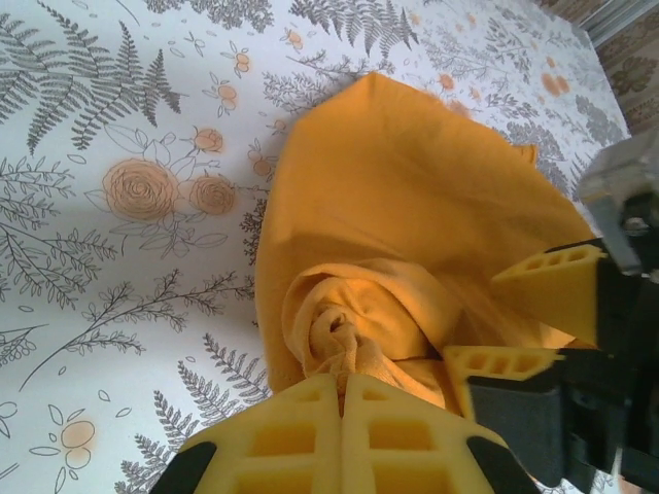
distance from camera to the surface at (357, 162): 29.1 centimetres.
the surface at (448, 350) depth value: 19.3 centimetres.
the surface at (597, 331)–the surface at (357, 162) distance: 18.2 centimetres.
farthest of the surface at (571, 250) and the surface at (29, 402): The surface at (571, 250).
